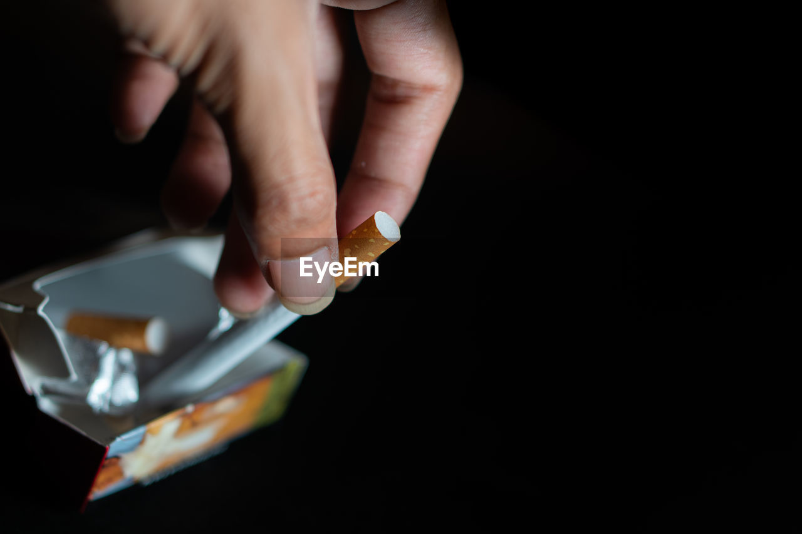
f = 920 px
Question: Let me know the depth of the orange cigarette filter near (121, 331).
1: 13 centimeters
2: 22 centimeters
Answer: 2

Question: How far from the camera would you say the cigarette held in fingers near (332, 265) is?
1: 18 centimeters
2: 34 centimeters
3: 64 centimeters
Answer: 1

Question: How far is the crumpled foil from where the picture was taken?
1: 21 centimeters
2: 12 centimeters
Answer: 1

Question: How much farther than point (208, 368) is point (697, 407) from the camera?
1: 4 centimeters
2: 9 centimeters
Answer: 2

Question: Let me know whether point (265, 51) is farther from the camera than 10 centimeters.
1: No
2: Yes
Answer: 2

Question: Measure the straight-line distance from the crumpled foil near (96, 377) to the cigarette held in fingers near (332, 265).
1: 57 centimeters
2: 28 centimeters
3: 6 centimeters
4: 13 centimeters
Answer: 3

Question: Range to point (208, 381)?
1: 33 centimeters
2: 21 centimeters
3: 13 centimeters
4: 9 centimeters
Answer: 2

